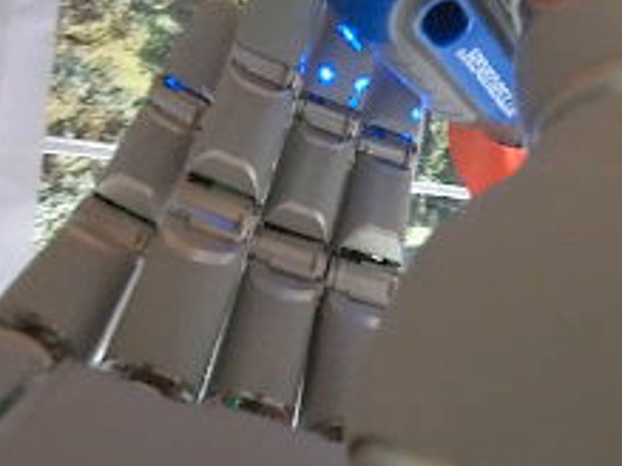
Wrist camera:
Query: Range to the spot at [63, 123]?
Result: Roughly 488 mm
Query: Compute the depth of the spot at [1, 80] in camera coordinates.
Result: Roughly 456 mm
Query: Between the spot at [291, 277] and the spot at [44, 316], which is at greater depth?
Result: The spot at [291, 277]
